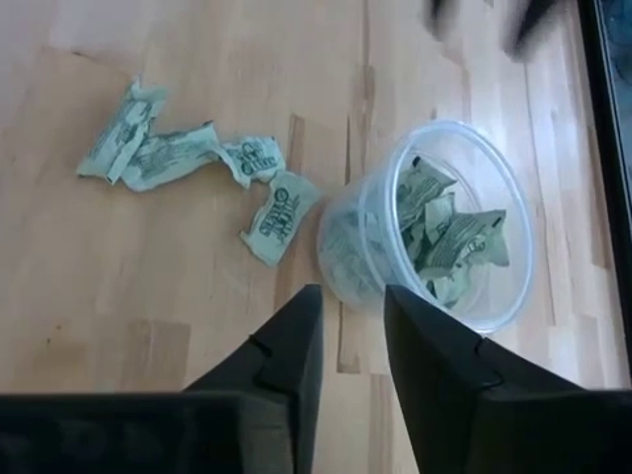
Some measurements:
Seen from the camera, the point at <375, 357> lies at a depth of 265 mm.
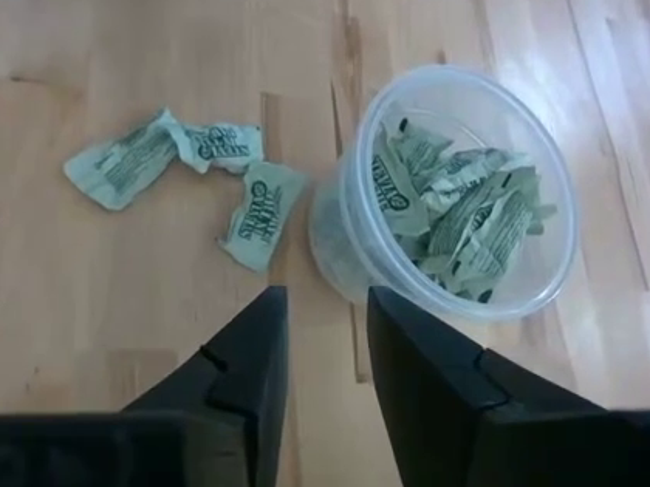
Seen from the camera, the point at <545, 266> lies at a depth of 214 mm.
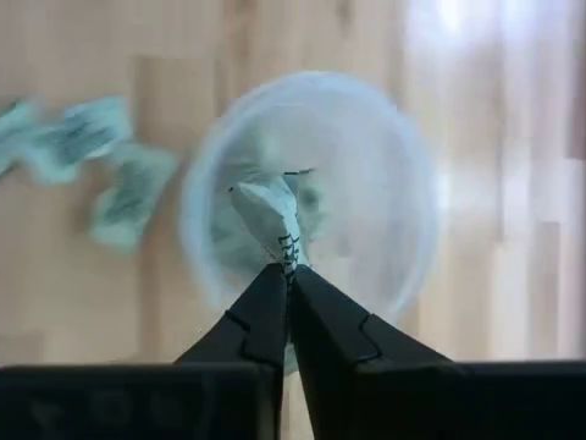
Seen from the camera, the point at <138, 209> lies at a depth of 190 mm.
